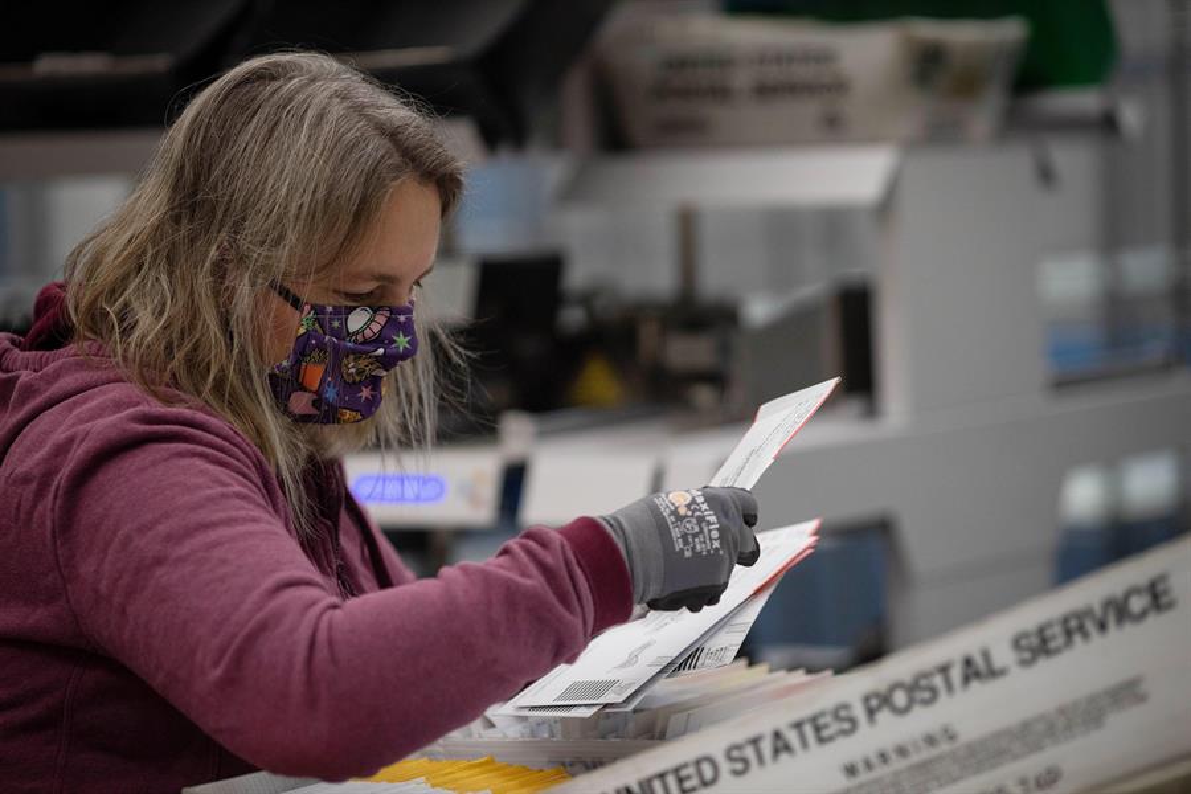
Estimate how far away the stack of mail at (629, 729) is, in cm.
382.4
